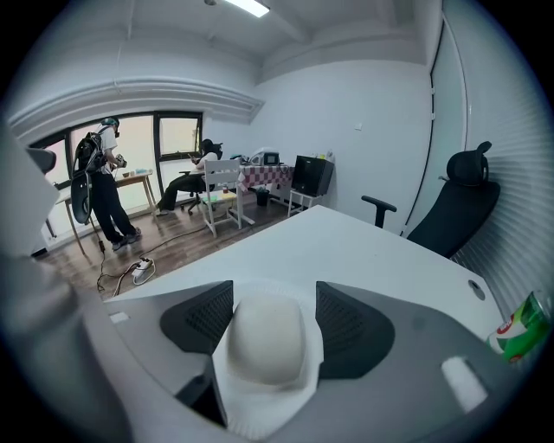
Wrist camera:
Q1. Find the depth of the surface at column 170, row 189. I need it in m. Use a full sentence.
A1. Seen from the camera, the surface at column 170, row 189 lies at a depth of 1.725 metres.

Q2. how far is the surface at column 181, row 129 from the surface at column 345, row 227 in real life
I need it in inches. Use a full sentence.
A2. The actual distance between the surface at column 345, row 227 and the surface at column 181, row 129 is close to 128.5 inches.

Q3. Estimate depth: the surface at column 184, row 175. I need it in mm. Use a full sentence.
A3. From where the picture was taken, the surface at column 184, row 175 is about 1891 millimetres away.

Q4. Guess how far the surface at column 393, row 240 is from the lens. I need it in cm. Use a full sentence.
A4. The surface at column 393, row 240 appears at a camera distance of 25.9 centimetres.

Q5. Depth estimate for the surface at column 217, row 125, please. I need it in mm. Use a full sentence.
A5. The surface at column 217, row 125 is at a depth of 2247 millimetres.

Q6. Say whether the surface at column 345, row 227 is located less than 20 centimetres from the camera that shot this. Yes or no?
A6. no

